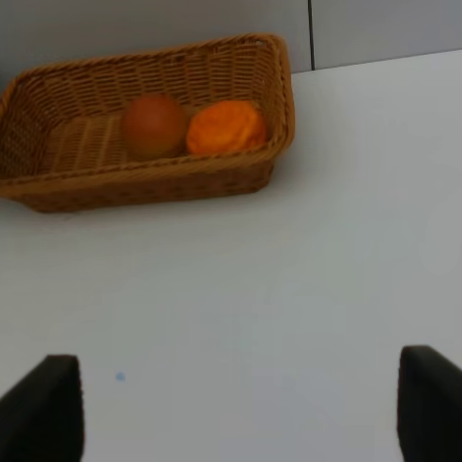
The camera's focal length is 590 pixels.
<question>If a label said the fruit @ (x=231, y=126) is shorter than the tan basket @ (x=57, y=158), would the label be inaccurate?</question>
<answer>no</answer>
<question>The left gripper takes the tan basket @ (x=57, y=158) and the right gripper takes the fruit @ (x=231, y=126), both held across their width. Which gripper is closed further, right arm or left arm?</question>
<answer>right arm</answer>
